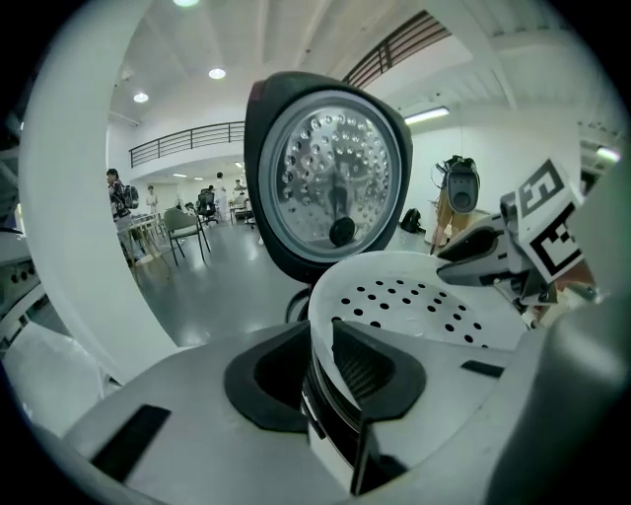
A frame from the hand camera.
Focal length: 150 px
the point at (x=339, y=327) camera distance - 93 millimetres.
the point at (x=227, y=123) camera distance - 3521 millimetres.
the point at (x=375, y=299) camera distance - 173 millimetres.
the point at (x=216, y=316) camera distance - 1081 millimetres.
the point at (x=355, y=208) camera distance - 216 millimetres.
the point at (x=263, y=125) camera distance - 105 millimetres.
